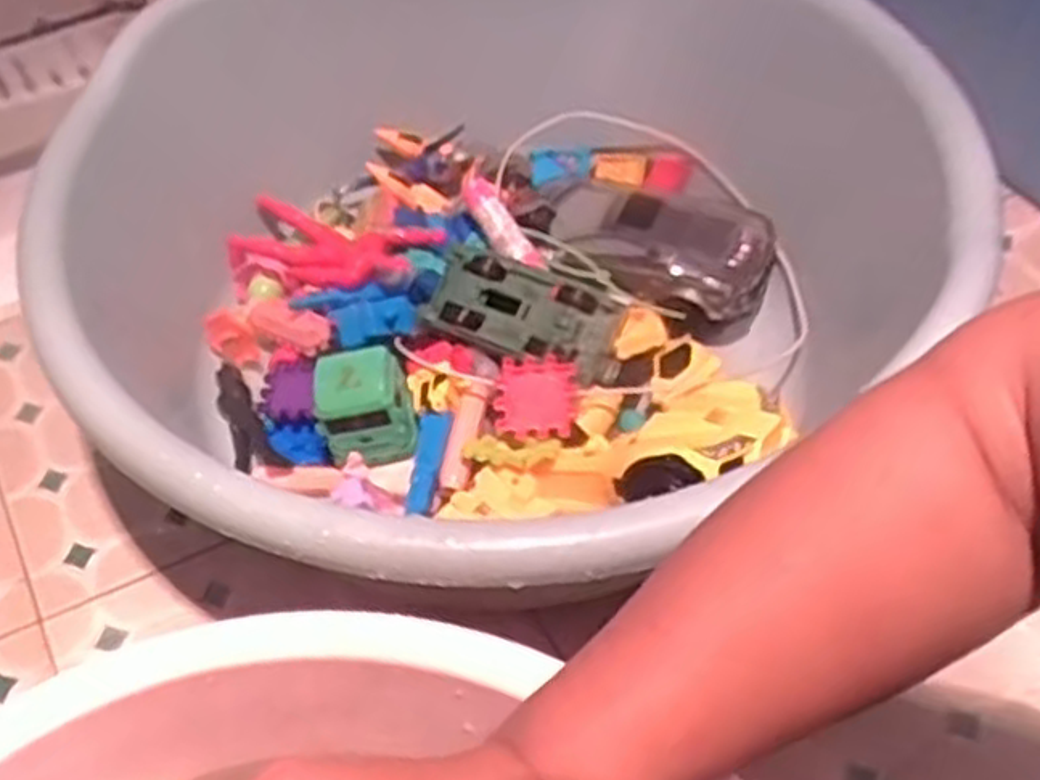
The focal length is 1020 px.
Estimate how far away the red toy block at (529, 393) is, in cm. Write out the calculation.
Endpoints: (492, 398), (579, 398)
Real size ≈ 5.9 cm
Size in pixels = 579 - 492 = 87 px
Depth = focal length × real size / size in pixels = 1020 × 5.9 / 87 = 69.2 cm
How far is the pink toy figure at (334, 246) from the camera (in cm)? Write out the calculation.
Endpoints: (228, 253), (446, 238)
Real size ≈ 17.2 cm
Size in pixels = √((446 - 228)² + (253 - 238)²) = 219 px
Depth = focal length × real size / size in pixels = 1020 × 17.2 / 219 = 80.1 cm
